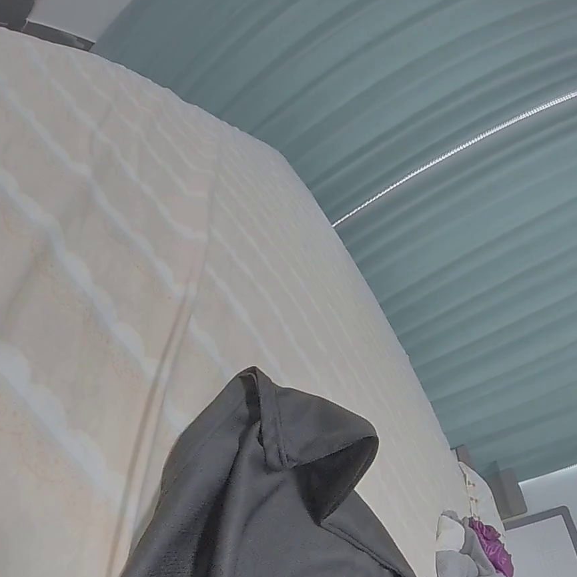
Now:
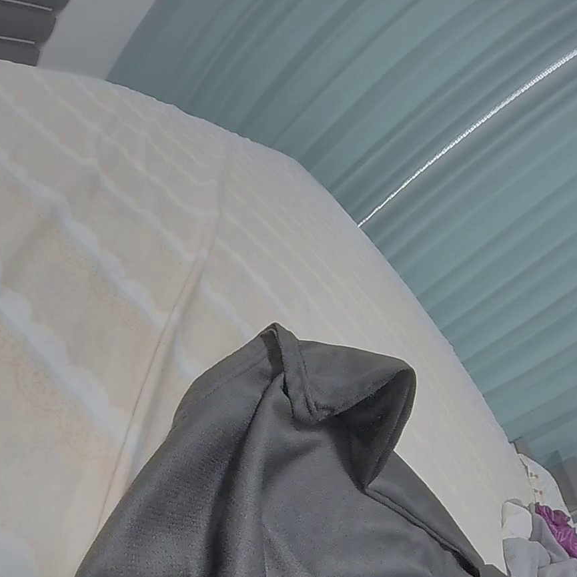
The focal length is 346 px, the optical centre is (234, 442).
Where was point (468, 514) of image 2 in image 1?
[408, 531]
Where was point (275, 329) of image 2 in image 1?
[254, 373]
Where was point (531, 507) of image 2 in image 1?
[465, 521]
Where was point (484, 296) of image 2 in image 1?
[446, 310]
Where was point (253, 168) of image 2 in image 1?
[241, 168]
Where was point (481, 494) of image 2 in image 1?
[421, 509]
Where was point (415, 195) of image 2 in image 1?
[394, 204]
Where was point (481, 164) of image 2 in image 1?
[464, 183]
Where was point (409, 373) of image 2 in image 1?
[373, 437]
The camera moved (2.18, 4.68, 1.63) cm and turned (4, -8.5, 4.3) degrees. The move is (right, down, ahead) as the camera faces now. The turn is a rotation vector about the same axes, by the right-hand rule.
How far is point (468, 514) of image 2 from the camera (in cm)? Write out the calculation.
In image 1: (408, 531)
Lens distortion: too large to triangulate
Depth ≈ 42.0 cm
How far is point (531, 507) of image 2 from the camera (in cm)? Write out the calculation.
In image 1: (465, 521)
Lens distortion: too large to triangulate
Depth ≈ 59.7 cm
